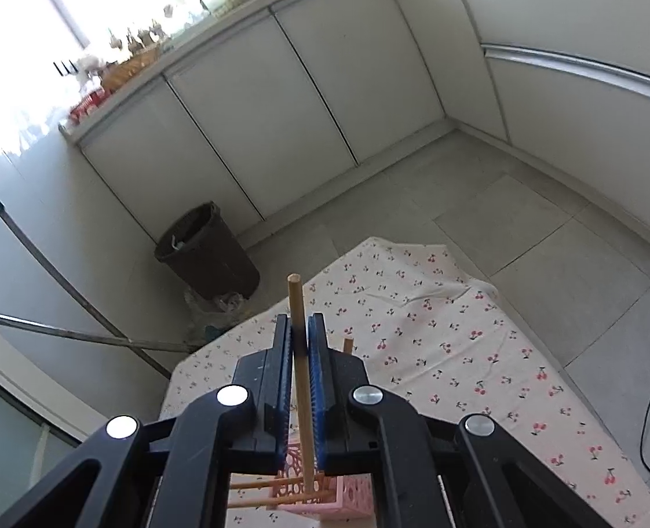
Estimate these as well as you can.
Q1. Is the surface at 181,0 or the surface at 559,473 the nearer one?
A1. The surface at 559,473.

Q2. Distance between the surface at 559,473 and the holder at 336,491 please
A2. 226 mm.

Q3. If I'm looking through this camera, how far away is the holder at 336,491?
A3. 275 mm.

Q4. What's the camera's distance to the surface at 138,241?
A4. 1153 mm.

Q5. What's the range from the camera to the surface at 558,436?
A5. 284 mm.

